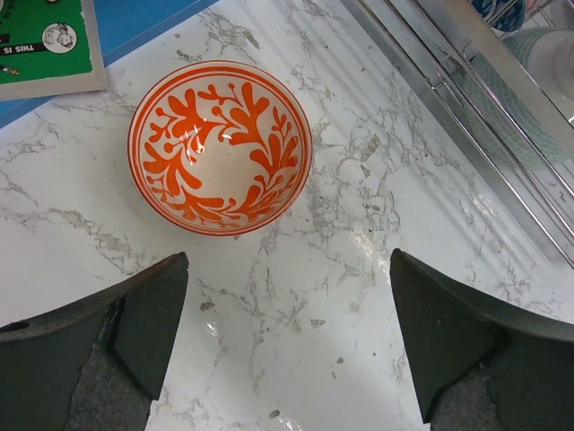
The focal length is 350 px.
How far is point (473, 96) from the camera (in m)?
0.270
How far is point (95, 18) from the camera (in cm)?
26.8
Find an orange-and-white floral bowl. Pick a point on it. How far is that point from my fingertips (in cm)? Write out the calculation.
Where the fingertips would meet: pixel (288, 260), depth ≈ 14.9 cm
Orange-and-white floral bowl: pixel (220, 147), depth ≈ 26.7 cm
Ahead = object depth − fingertip depth = 26.7 − 14.9 = 11.8 cm
Right of the fingertips ≈ -5.3 cm
Down from the fingertips ≈ -7.1 cm
Total distance = √(ahead² + right² + down²) = √(11.8² + (-5.3)² + (-7.1)²) = 14.8 cm
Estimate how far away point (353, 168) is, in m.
0.291
